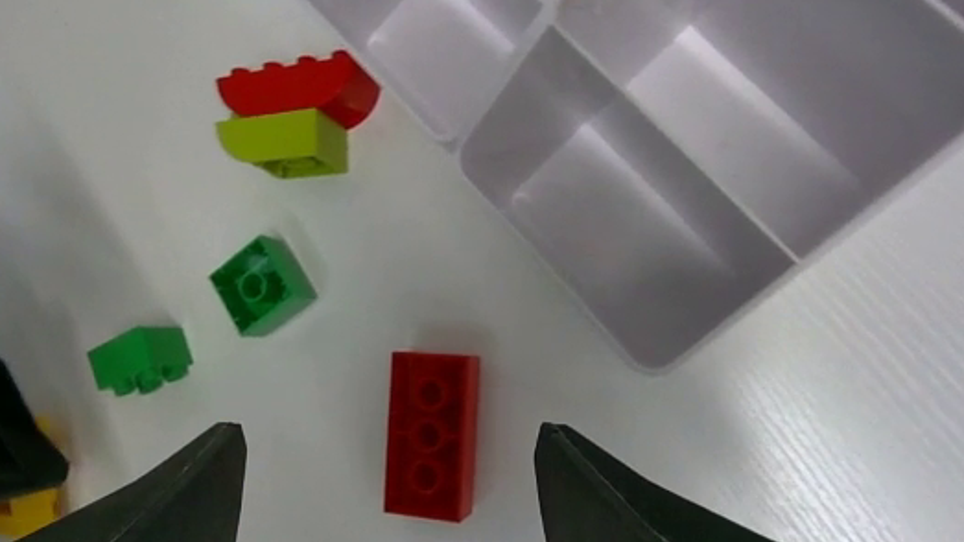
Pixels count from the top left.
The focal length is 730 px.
(1) In a mirror-image copy of this picture, where would the small red studded plastic brick at (x=435, y=384) be relative to the green lego at (x=264, y=286): left or right?
Solution: left
(2) From the camera's view, the small red studded plastic brick at (x=435, y=384) is not on which side of the green lego at (x=264, y=286): left or right?
Solution: left
(3) With y pointing up, when moving the mouse from the small red studded plastic brick at (x=435, y=384) to the green lego at (x=264, y=286), is the vertical offset negative or positive?
Solution: positive
